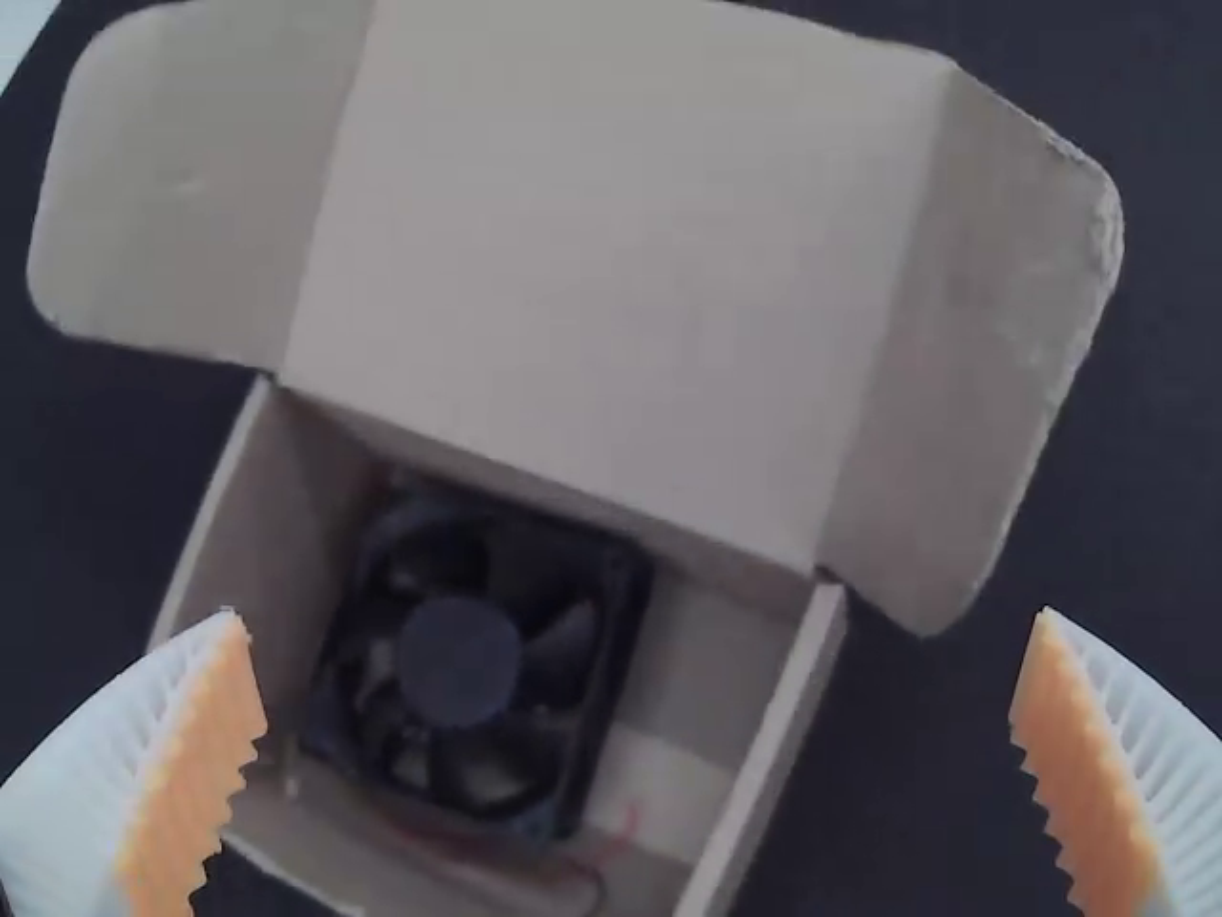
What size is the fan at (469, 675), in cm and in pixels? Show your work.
Real size ≈ 9.8 cm
Edges: (430, 804), (521, 510)
Size in the image = √((521 − 430)² + (804 − 510)²) = 308 px
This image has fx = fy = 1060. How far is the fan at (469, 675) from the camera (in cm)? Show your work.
Depth = focal length × real size ÷ size in the image = 1060 × 9.8 ÷ 308 = 33.7 cm
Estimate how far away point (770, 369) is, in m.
0.240
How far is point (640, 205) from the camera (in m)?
0.246
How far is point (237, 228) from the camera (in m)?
0.263
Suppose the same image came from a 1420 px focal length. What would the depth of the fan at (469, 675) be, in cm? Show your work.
Depth = focal length × real size ÷ size in the image = 1420 × 9.8 ÷ 308 = 45.2 cm
